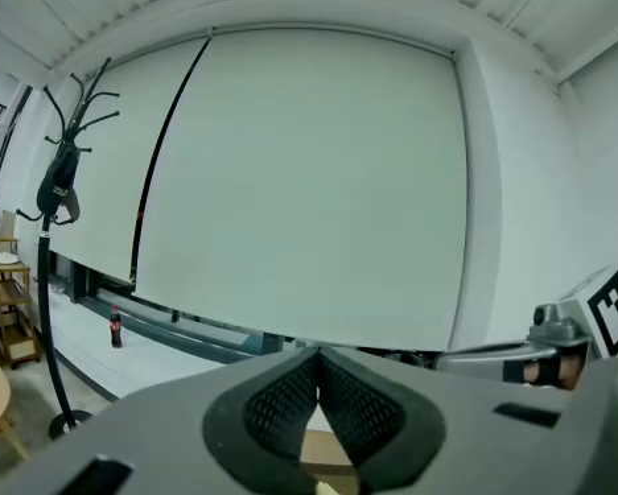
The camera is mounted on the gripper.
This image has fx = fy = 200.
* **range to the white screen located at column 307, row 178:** 904 mm
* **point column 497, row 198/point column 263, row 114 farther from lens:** point column 263, row 114
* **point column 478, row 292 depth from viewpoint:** 739 mm
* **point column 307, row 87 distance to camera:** 930 mm
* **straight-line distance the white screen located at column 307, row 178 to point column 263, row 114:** 449 mm
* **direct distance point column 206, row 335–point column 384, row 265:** 1198 mm
